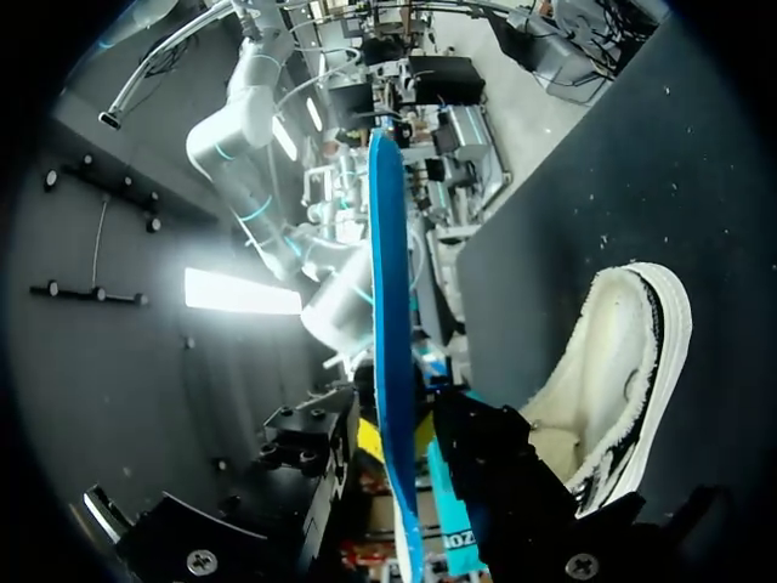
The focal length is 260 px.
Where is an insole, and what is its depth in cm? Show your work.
Location: (386, 305)
Edges: (374, 357), (411, 355)
Size in pixels = √((411 − 374)² + (357 − 355)²) = 37 px
True size ≈ 1.1 cm
Depth = focal length × true size ÷ size in pixels = 260 × 1.1 ÷ 37 = 7.7 cm
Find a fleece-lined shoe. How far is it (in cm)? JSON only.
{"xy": [607, 366], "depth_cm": 13.9}
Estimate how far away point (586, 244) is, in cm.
18.2
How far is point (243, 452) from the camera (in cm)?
240.9
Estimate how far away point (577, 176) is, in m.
0.17
